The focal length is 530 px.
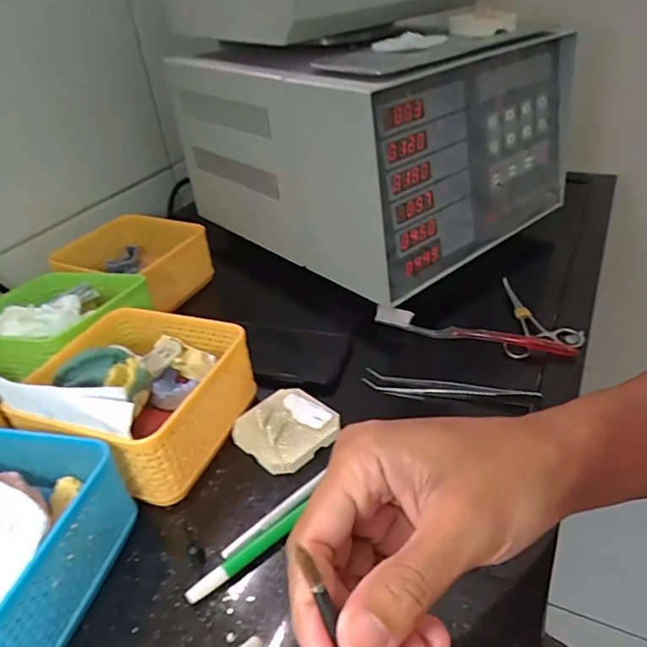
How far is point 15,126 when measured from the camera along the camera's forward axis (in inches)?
31.22

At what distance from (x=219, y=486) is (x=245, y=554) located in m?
0.062

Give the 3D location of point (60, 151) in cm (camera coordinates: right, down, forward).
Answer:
(-39.5, -25.9, 82.3)

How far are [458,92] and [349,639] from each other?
1.560ft

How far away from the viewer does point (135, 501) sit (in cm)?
35.5

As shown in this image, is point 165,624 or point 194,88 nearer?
point 165,624

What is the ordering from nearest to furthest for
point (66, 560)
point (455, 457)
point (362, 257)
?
1. point (455, 457)
2. point (66, 560)
3. point (362, 257)

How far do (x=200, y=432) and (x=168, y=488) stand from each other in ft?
0.136

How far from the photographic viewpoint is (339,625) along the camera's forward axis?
0.161m

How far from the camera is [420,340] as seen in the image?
0.534 metres

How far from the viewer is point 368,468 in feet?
0.637

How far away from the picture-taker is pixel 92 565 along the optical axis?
1.005 ft

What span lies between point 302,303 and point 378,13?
1.036 ft

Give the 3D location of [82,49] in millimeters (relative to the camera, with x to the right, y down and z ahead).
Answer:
(-324, -368, 740)

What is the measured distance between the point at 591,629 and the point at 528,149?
87.3cm

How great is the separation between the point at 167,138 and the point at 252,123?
32.5 centimetres

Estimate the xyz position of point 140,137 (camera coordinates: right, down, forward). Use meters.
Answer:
(-0.274, -0.280, 0.822)

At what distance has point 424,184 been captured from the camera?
0.507 meters

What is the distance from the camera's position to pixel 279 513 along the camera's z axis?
0.338 metres

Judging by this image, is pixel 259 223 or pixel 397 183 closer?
pixel 397 183

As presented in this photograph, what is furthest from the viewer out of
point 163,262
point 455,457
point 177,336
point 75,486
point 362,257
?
point 163,262

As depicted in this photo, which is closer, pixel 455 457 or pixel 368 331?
pixel 455 457

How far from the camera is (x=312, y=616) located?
166 mm
